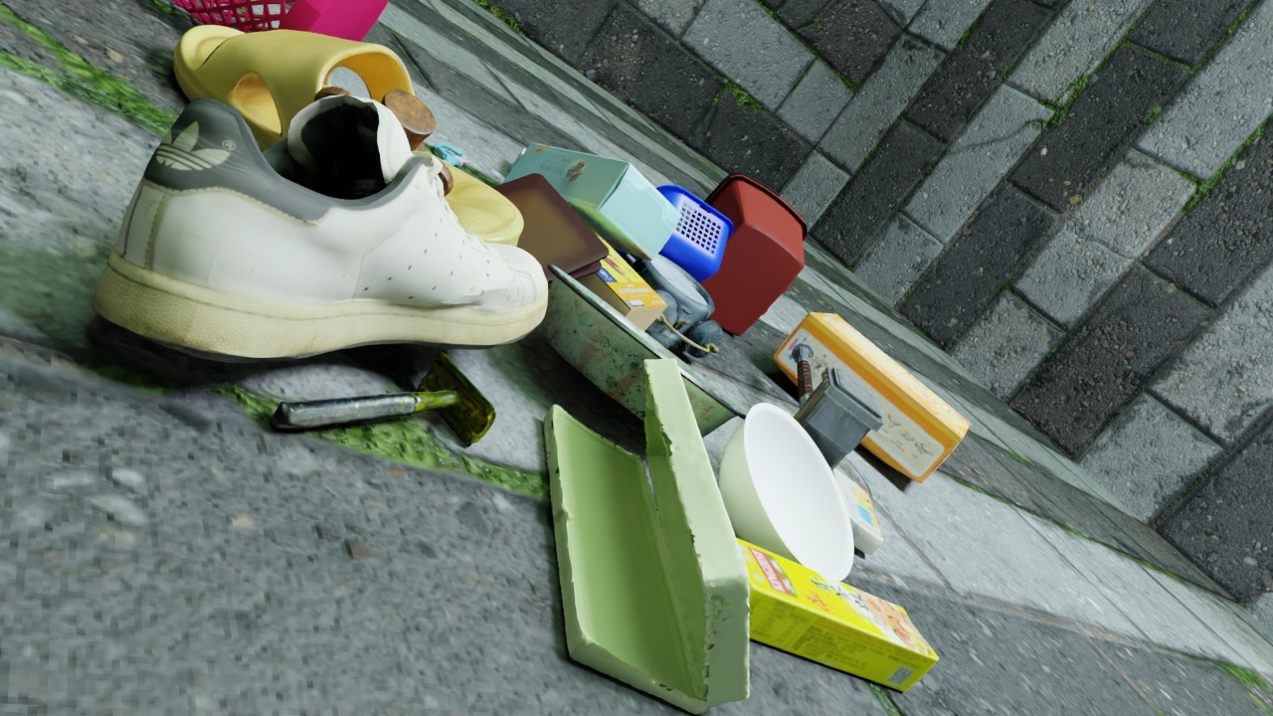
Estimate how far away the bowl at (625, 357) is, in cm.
57.5
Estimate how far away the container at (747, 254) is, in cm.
104.8
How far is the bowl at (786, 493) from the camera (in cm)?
53.8
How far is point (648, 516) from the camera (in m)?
0.387
